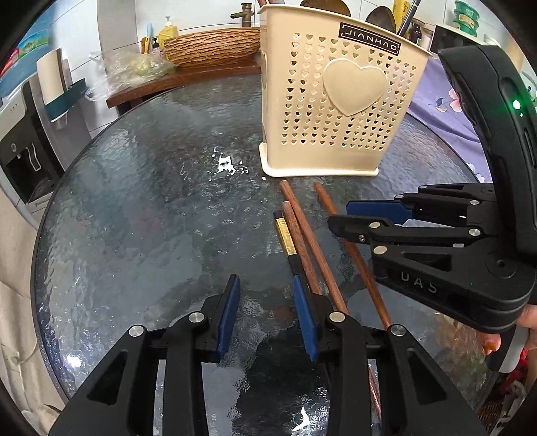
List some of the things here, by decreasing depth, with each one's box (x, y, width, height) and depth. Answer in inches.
- brown wooden chopstick: [282, 202, 40, 93]; 6.3 in
- beige plastic basket: [259, 4, 172, 173]; 4.8 in

